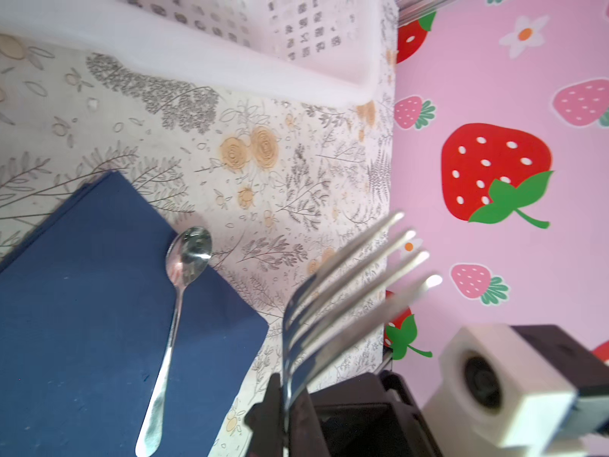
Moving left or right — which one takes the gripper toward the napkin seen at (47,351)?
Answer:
Left.
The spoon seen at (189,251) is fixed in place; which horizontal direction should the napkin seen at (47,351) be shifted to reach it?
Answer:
Right.
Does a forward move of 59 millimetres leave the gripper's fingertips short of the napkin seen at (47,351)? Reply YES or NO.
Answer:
NO.
